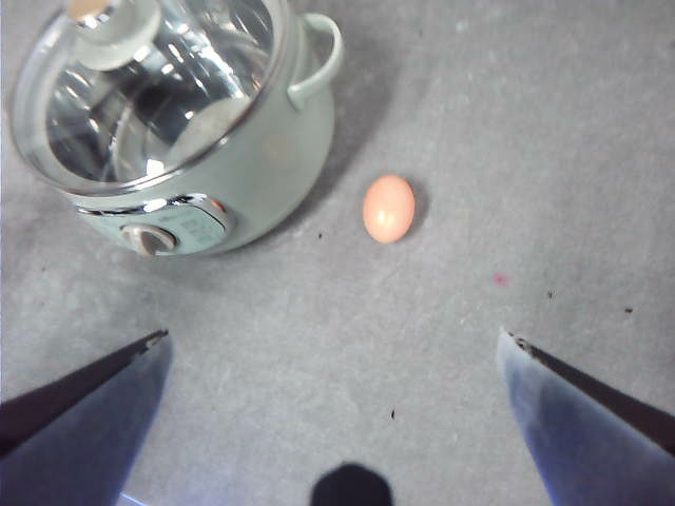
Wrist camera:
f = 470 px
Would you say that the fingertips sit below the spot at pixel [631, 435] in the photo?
no
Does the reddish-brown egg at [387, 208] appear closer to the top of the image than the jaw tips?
yes
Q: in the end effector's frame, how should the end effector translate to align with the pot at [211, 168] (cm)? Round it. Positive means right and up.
(-9, +1)
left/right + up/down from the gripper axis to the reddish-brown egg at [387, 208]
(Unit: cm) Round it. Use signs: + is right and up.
(+3, -3)
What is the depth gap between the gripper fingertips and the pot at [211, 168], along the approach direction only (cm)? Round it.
20
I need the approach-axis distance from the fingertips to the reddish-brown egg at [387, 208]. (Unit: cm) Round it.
25
